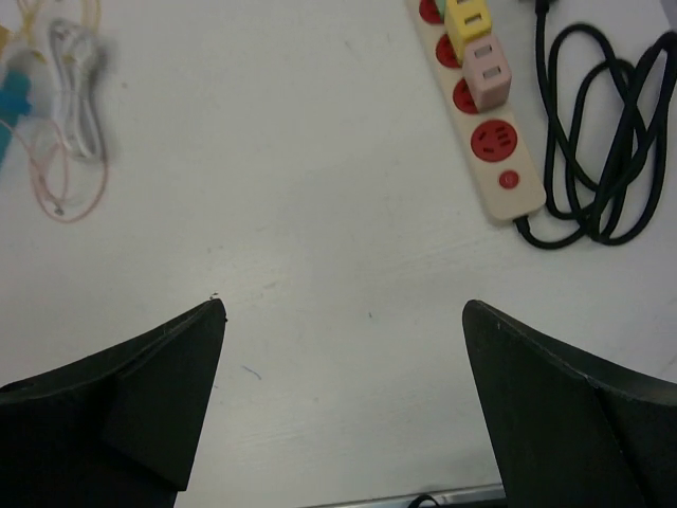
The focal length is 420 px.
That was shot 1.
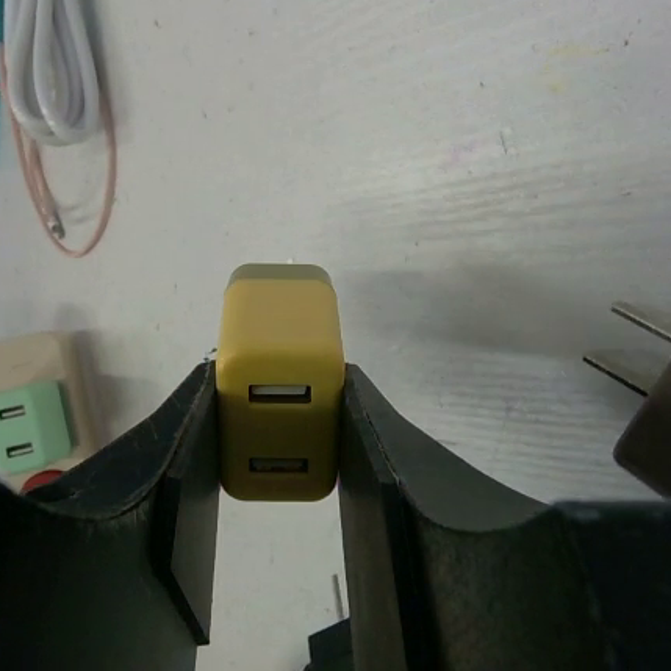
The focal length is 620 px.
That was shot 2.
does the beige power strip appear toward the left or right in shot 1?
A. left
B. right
B. right

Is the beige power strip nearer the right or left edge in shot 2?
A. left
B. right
A. left

